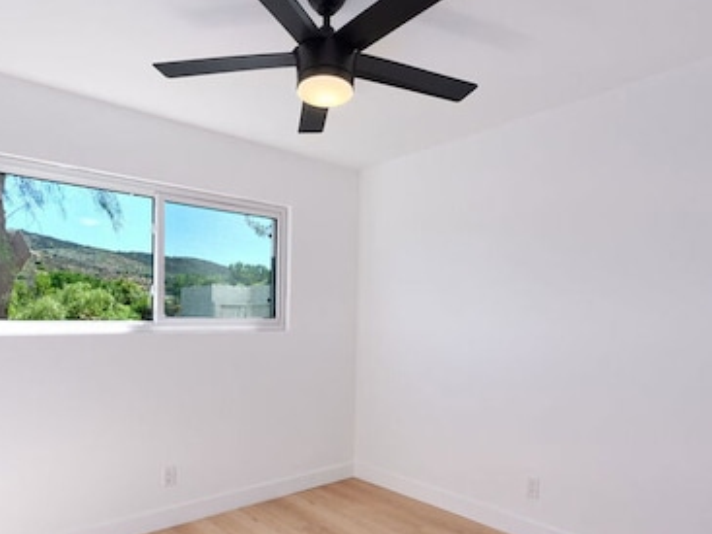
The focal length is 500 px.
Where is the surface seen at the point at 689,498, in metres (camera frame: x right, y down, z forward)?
(1.58, 1.11, 2.40)

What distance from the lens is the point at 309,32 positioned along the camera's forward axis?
1708 mm

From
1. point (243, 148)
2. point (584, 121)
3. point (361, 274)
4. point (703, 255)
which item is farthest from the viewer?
point (361, 274)

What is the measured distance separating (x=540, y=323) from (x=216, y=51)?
7.42ft

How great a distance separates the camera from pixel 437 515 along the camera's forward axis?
324cm

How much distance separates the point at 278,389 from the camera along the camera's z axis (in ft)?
11.7

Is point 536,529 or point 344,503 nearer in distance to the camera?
point 536,529

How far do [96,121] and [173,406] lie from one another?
172cm

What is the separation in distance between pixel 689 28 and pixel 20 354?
134 inches

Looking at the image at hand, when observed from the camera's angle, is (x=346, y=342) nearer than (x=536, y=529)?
No

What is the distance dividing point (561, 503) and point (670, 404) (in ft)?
2.69

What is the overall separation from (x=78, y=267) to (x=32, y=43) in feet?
3.71

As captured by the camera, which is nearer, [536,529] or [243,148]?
[536,529]

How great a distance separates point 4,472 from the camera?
2.35 m

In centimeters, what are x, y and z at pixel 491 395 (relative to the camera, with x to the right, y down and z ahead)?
(85, 83, 320)

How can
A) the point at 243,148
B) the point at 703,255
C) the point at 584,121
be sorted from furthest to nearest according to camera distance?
the point at 243,148 > the point at 584,121 > the point at 703,255

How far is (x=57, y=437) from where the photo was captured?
8.33ft

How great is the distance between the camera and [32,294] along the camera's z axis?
2.61 metres

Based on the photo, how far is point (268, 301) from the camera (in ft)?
12.2

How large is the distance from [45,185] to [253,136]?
4.26ft

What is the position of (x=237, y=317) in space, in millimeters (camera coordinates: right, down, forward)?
(-850, 370, 3507)

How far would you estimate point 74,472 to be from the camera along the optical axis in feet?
8.45

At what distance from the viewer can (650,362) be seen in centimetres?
259
